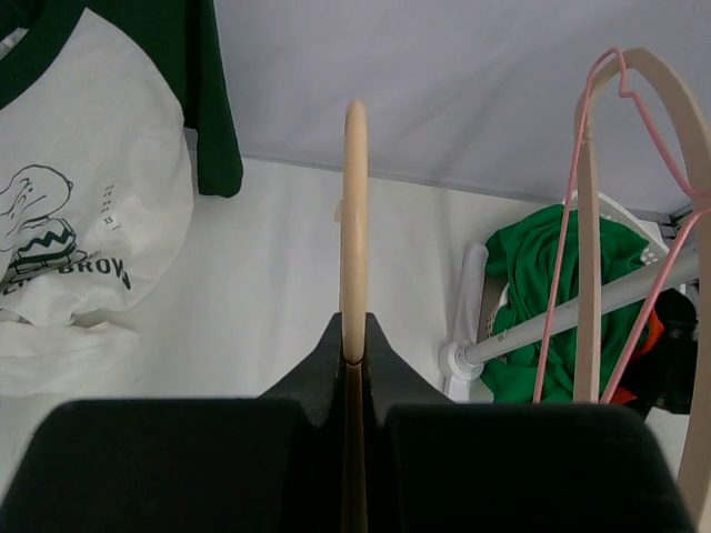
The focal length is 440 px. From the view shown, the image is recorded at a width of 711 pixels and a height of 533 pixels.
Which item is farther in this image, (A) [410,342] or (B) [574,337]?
(A) [410,342]

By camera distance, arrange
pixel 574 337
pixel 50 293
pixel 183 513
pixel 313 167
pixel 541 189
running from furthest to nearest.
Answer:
pixel 541 189 → pixel 313 167 → pixel 574 337 → pixel 50 293 → pixel 183 513

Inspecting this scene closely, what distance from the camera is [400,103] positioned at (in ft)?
1.893

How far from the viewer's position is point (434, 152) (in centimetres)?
67.3

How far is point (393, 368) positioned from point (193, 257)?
525 mm

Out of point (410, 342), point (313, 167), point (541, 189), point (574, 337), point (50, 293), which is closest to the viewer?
point (50, 293)

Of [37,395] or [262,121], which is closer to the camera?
[37,395]

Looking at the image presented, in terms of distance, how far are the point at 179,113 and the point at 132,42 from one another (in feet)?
0.393

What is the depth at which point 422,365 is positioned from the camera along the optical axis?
0.597m

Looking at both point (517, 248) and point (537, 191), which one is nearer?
point (517, 248)

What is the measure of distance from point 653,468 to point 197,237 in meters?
0.603

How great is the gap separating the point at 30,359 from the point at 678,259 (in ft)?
1.836

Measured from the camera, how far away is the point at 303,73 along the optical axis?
0.526 metres

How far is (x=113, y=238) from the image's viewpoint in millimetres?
519

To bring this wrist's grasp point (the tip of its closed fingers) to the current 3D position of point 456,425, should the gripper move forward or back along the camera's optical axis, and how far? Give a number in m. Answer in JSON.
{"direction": "back", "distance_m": 0.116}

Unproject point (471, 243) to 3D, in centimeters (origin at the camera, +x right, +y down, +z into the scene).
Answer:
(18.2, -4.2, 70.4)

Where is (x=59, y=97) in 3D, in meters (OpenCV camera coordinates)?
(-0.211, -0.122, 0.302)

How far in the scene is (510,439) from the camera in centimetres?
3.3

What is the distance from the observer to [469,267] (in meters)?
0.664

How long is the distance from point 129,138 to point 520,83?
46.2cm

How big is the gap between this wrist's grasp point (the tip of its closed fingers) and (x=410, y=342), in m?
0.470

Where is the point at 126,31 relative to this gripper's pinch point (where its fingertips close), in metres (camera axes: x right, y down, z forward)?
(-0.170, -0.193, 0.167)

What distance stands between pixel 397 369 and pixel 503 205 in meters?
0.717

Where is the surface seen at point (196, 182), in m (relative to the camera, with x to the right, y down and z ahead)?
(-0.229, -0.123, 0.608)

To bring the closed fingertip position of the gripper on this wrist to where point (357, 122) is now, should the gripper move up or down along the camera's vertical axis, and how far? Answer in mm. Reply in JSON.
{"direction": "up", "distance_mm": 57}

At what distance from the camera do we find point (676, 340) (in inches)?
19.06

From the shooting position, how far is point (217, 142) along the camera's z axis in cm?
51.7
